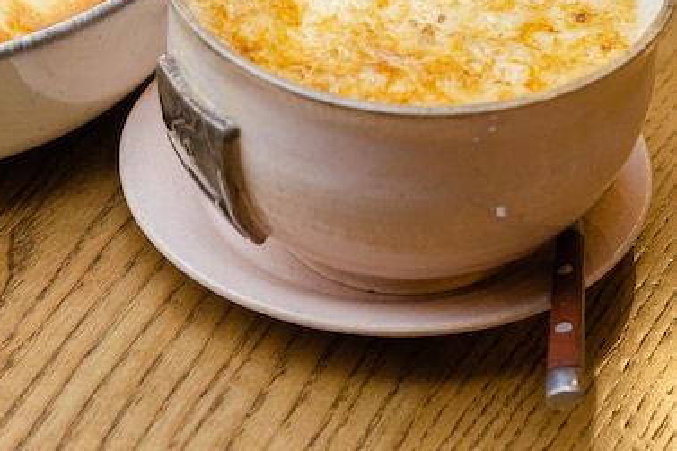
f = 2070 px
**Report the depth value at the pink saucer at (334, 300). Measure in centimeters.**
Roughly 51.0 centimeters.

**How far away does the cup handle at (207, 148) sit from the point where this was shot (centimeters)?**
Roughly 49.7 centimeters.

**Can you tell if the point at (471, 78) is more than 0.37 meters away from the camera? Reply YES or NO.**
YES.

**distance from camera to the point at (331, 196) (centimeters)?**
Roughly 48.1 centimeters.

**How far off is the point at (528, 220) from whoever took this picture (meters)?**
Roughly 0.483 meters.

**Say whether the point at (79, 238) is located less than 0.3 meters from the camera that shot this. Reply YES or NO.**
NO.

